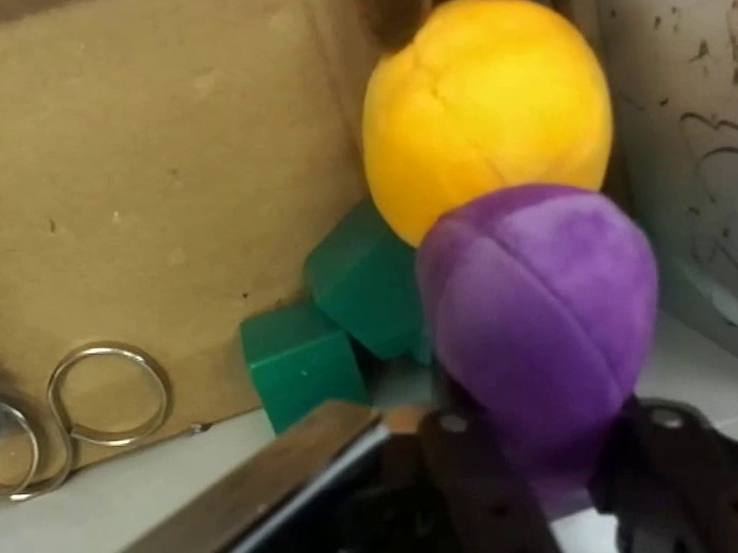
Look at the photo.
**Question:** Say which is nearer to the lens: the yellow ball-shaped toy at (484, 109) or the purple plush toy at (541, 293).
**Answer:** the purple plush toy

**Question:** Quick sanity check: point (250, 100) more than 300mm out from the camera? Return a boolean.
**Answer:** false

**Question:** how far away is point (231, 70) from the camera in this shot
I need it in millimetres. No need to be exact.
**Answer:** approximately 231mm

